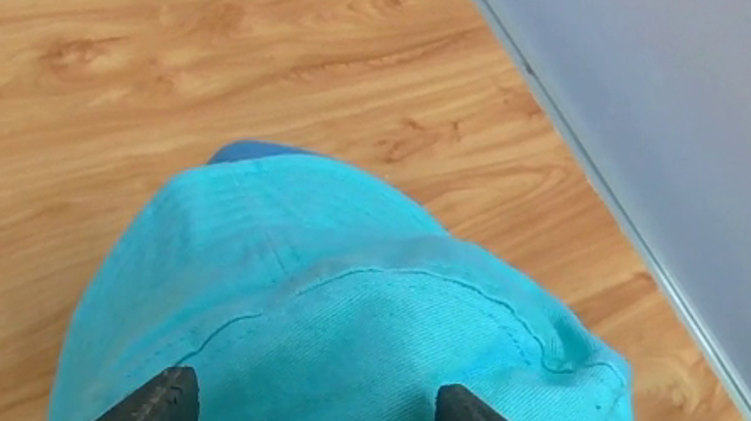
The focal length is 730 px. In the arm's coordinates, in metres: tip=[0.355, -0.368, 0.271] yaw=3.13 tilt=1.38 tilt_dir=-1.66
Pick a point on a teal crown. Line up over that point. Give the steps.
Teal crown: at (350, 381)
Where the gripper would land: (303, 405)
Gap right in the image: about 0.008 m
Gap up in the image: about 0.005 m
Image right, in the arm's axes = (cos(yaw), sin(yaw)) = (cos(3.13), sin(3.13)) = (-1.000, 0.012)
Image up, in the arm's axes = (-sin(yaw), cos(yaw)) = (-0.012, -1.000)
Move = gap right * image right + gap up * image up = 0.008 * (-1.000, 0.012) + 0.005 * (-0.012, -1.000) = (-0.008, -0.005) m
Goal = tip + move = (0.355, -0.368) + (-0.008, -0.005) = (0.347, -0.373) m
Length of the move = sqrt((-0.008)^2 + (-0.005)^2) = 0.009 m
Lined up already (within 0.02 m)? 0.009 < 0.02, so yes
